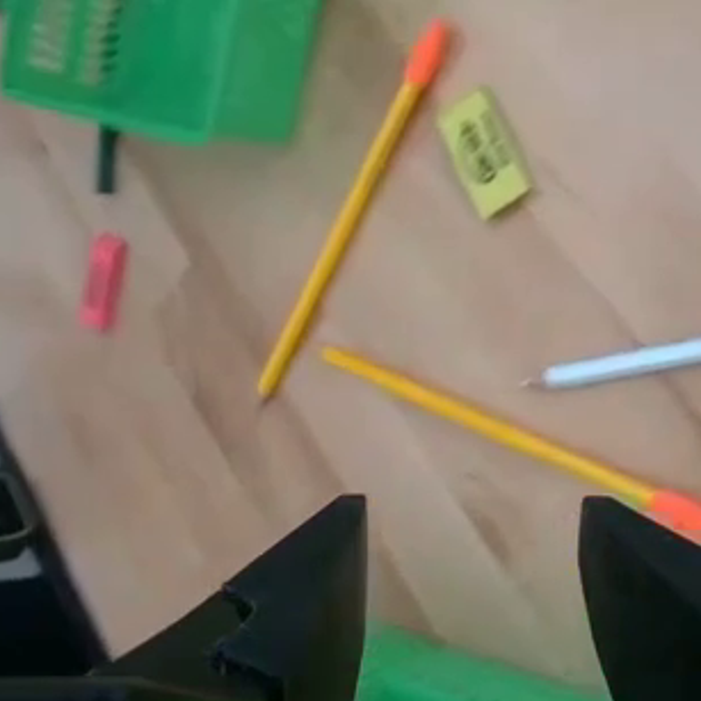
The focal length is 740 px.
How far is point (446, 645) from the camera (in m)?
0.29
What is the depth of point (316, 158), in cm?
31.8
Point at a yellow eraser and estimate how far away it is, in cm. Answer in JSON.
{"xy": [471, 122], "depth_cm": 27.2}
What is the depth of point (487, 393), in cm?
27.9
